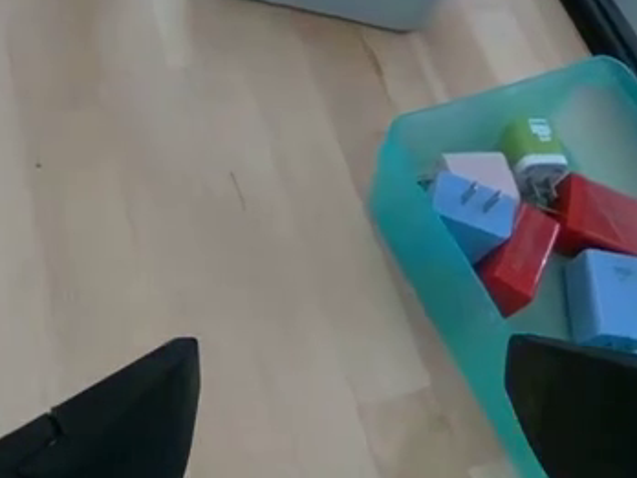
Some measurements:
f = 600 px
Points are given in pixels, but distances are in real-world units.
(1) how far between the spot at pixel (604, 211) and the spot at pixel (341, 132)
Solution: ~6.9 inches.
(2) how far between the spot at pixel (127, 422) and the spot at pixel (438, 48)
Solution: ~16.7 inches.
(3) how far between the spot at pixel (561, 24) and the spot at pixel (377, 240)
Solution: ~10.7 inches.
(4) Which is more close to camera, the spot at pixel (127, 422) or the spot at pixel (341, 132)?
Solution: The spot at pixel (127, 422).
